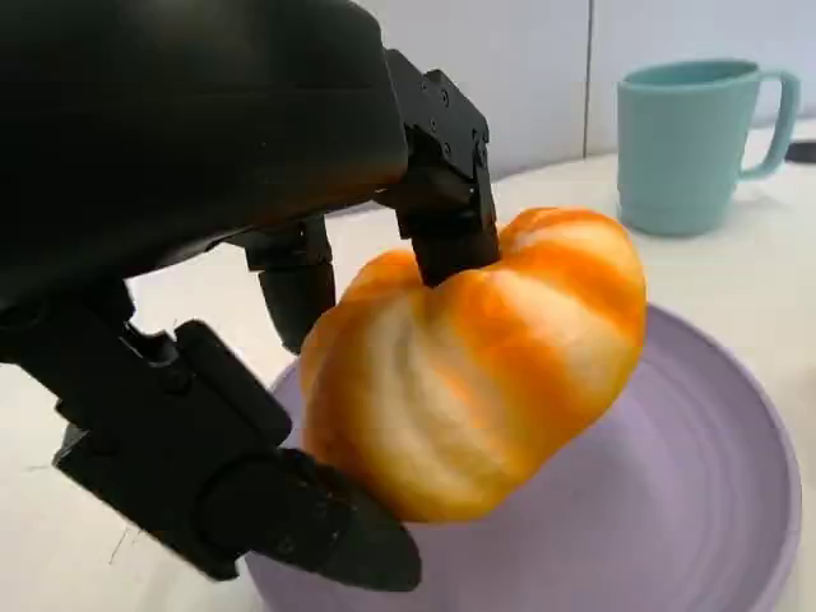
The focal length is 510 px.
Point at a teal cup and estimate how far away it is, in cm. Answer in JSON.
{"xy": [686, 111], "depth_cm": 30.1}
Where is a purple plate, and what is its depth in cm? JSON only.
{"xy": [667, 510], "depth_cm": 18.0}
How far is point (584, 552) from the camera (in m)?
0.17
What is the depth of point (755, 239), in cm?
33.8
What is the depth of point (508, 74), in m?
0.45
